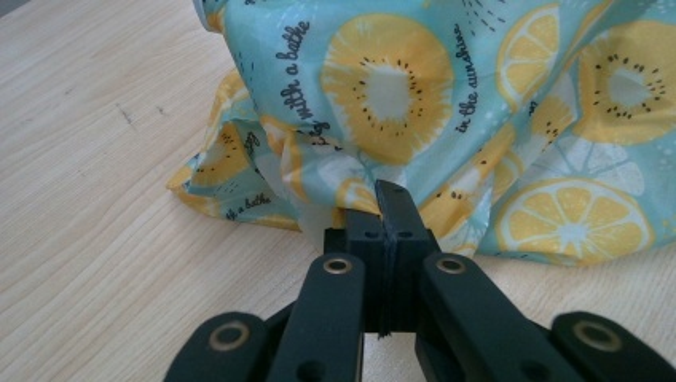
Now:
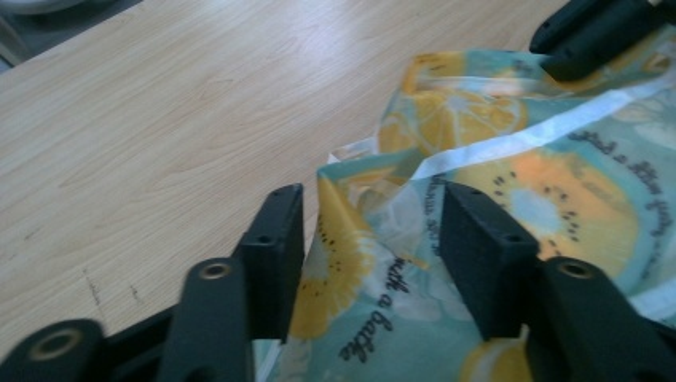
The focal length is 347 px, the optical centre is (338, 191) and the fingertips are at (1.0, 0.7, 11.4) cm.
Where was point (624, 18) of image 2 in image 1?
out of view
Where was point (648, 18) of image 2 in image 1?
out of view
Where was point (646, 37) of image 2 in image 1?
out of view
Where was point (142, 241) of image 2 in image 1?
[165, 77]
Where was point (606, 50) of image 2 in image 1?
out of view
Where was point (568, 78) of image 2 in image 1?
out of view
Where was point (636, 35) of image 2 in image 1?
out of view
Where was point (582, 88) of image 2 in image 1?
out of view
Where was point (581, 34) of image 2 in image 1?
out of view
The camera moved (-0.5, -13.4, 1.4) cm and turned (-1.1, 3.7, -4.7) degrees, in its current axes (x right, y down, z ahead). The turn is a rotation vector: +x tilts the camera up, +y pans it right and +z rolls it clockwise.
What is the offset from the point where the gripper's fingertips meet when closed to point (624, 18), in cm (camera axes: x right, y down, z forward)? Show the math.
In image 1: out of view, so can't triangulate
Depth by eye ≈ 14.1 cm
Right of the camera = (x - centre x) · depth / focal length = (624 - 338) · 14.1 / 347 = 11.6 cm
Down from the camera = (y - centre y) · depth / focal length = (18 - 191) · 14.1 / 347 = -7.0 cm
From the fingertips = (right, down, depth) - fingertips = (11.6, -7.0, 14.1) - (1.0, 0.7, 11.4) = (10.6, -7.7, 2.7) cm
If I closed now, would that point be between the fingertips? no
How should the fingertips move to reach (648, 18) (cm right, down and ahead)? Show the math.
In image 1: out of view, so can't triangulate
Depth by eye ≈ 13.9 cm
Right of the camera = (x - centre x) · depth / focal length = (648 - 338) · 13.9 / 347 = 12.4 cm
Down from the camera = (y - centre y) · depth / focal length = (18 - 191) · 13.9 / 347 = -6.9 cm
From the fingertips = (right, down, depth) - fingertips = (12.4, -6.9, 13.9) - (1.0, 0.7, 11.4) = (11.4, -7.6, 2.5) cm
If I closed now, would that point be between the fingertips? no
